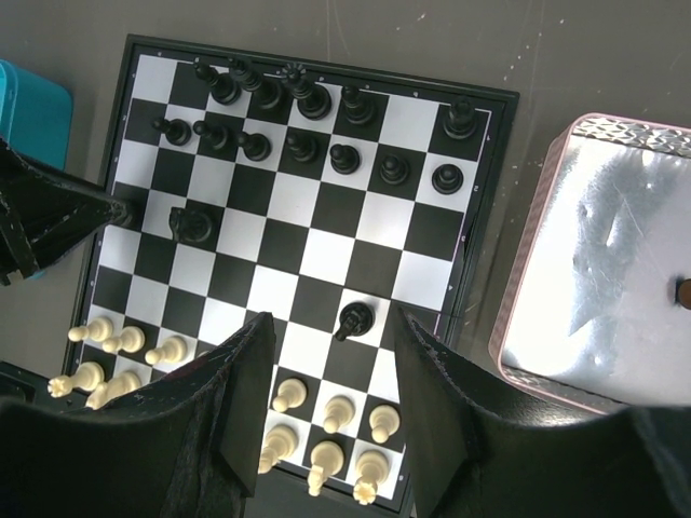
**Question:** What depth would a depth sensor at the camera report for the point at (363, 307)? Use inches. Leave out the unit.
**Answer:** 11.9

**Question:** Where along the depth axis is the point at (10, 230), counting from the camera? Use inches. Leave out the unit.
**Answer:** 9.4

**Question:** The point at (80, 377) closer than 10 inches to the lens?
**Answer:** no

**Question:** Find the depth of the point at (356, 225). Use inches. Leave out the unit.
**Answer:** 12.2

**Question:** How far from the camera would you say the point at (341, 192) is? Use inches. Leave out the unit.
**Answer:** 12.2

**Question:** how far away is the point at (356, 225) from the point at (363, 307)
Use inches. Leave out the unit.
**Answer:** 2.3

